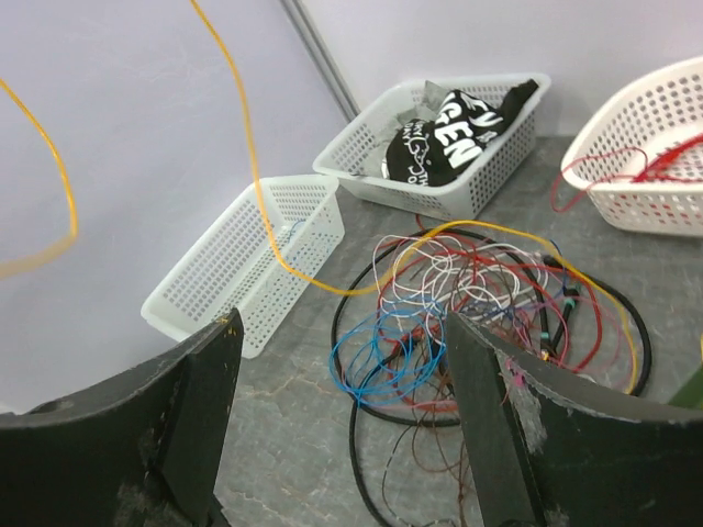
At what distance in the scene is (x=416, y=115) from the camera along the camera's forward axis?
0.78m

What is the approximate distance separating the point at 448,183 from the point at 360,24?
41.5 centimetres

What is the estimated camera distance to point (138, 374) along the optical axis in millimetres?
92

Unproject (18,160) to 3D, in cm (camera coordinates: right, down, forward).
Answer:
(-50.1, -15.7, 64.2)

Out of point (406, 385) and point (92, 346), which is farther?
point (92, 346)

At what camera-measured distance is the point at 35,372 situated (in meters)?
0.72

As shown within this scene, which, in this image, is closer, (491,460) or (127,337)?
(491,460)

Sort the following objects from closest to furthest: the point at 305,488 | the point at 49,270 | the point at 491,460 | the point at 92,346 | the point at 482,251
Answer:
the point at 491,460 → the point at 305,488 → the point at 482,251 → the point at 49,270 → the point at 92,346

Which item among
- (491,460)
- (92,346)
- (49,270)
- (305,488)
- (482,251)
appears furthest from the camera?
(92,346)

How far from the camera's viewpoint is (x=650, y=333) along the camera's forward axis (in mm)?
411

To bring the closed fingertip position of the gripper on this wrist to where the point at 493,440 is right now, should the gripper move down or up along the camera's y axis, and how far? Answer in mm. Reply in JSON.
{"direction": "down", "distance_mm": 21}

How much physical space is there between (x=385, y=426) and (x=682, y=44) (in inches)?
22.53

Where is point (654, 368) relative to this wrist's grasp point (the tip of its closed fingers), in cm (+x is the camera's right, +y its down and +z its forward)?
(28.2, 7.5, 24.1)

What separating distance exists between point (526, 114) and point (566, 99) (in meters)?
0.14

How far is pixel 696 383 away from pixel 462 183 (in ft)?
1.03

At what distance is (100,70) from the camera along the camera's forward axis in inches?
26.87

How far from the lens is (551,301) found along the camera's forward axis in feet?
1.58

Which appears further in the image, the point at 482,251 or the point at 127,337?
the point at 127,337

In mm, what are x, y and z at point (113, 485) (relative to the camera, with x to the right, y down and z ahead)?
(-37, 35, 67)

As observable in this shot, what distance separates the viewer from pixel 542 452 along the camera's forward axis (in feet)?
0.25

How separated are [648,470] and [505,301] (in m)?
0.48

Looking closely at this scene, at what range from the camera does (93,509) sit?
65 millimetres

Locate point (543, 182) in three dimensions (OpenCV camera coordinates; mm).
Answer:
(281, -118, 618)

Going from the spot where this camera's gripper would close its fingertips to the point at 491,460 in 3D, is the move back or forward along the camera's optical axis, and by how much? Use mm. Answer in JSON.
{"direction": "back", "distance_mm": 45}

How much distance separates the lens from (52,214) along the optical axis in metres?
0.68

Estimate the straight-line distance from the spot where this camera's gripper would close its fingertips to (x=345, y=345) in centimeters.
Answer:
45.6

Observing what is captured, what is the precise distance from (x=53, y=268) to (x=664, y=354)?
842 mm
